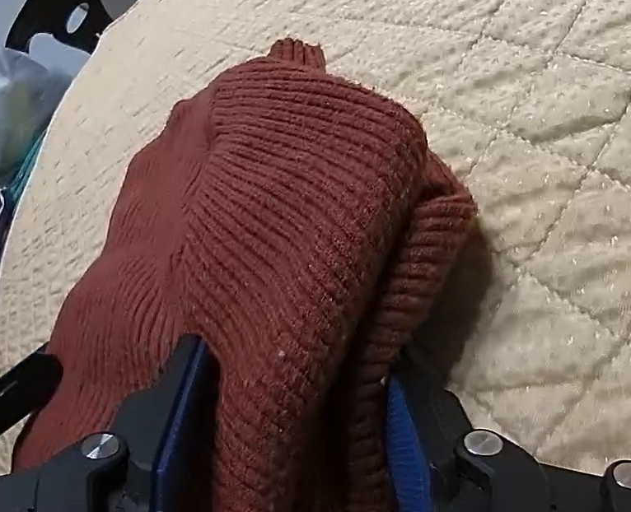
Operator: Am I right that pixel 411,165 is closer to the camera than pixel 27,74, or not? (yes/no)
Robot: yes
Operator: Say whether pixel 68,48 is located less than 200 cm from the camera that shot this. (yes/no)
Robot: yes
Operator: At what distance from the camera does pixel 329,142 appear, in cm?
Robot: 12.0 cm
